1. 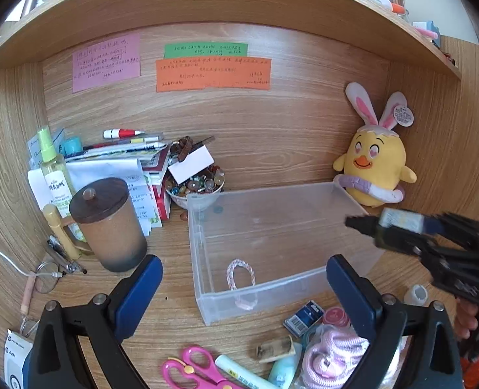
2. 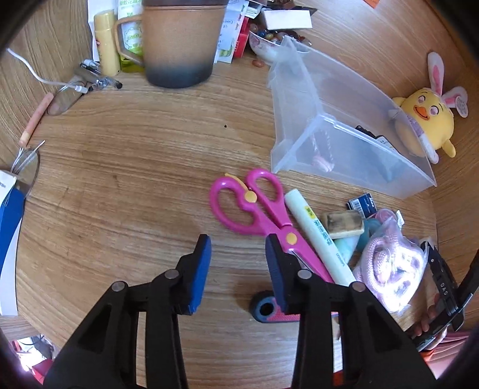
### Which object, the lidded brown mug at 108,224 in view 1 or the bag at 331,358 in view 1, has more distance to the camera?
lidded brown mug

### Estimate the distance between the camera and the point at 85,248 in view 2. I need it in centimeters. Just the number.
10.0

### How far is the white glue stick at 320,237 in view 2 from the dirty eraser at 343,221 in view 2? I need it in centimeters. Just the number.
3.2

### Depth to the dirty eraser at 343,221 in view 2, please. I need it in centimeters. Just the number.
14.5

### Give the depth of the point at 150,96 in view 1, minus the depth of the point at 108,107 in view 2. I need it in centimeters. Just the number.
15.7

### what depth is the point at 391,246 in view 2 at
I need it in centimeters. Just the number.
11.7

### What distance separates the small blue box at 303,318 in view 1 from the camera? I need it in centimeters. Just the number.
20.0

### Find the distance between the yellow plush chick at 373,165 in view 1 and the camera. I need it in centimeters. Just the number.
33.4

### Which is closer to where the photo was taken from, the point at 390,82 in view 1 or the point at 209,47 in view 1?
point at 209,47 in view 1

